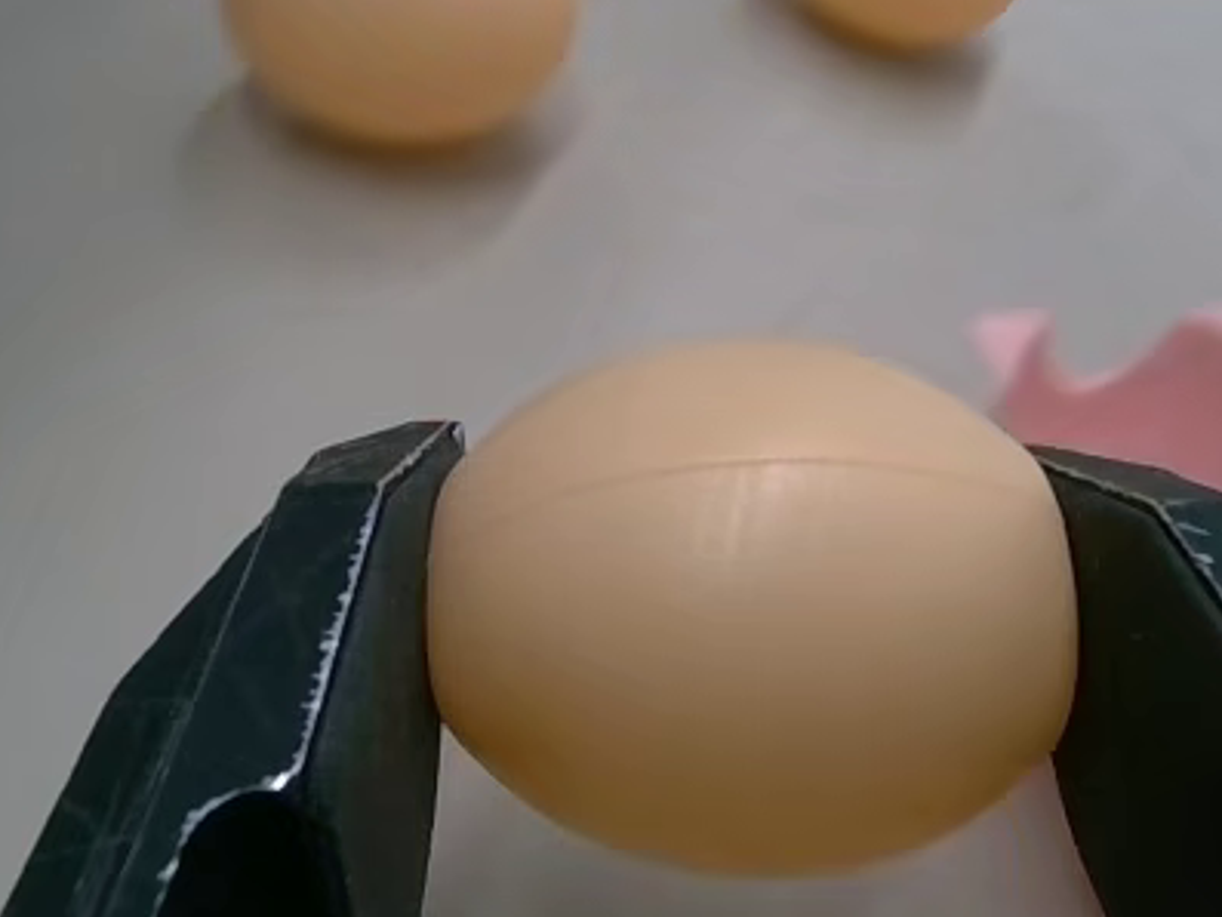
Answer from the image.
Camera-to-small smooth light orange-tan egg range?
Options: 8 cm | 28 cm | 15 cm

8 cm

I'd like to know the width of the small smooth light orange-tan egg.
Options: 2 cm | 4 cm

4 cm

